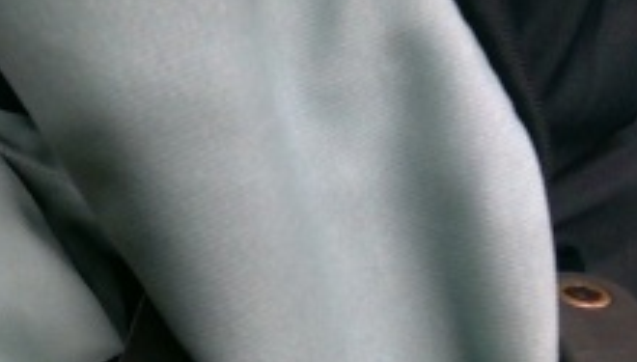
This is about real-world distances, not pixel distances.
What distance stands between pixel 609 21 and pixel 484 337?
7.4 centimetres

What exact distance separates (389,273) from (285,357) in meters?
0.014

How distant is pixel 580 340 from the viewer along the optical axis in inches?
2.75

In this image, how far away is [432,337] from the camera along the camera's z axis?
6.7cm

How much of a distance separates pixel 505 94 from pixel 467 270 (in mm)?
19

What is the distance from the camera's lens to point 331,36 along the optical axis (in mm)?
63

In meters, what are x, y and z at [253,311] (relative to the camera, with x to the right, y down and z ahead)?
(-0.006, 0.012, 0.060)

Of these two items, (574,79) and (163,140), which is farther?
(574,79)

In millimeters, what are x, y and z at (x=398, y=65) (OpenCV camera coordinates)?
(8, -12, 64)

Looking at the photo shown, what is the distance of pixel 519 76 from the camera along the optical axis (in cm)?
7.0

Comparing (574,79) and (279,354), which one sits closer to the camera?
(279,354)

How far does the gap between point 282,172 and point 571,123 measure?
7.2cm

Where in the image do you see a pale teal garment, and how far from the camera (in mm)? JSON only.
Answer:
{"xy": [302, 134], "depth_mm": 63}

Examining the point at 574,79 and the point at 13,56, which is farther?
the point at 574,79

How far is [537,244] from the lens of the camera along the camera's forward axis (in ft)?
0.216

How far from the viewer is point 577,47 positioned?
0.111 meters

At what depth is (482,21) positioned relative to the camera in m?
0.067

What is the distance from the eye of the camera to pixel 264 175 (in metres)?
0.059
